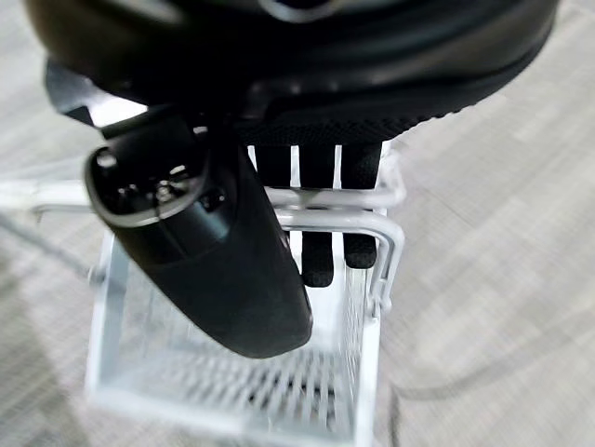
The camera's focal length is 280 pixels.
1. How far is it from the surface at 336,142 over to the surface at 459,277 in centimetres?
Just about 64.8 cm.
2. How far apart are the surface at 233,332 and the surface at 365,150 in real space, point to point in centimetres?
roughly 8.2 cm
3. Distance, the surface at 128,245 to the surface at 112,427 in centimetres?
The distance is about 72.0 cm.
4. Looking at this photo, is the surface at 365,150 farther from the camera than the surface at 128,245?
Yes
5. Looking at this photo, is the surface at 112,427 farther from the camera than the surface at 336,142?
Yes
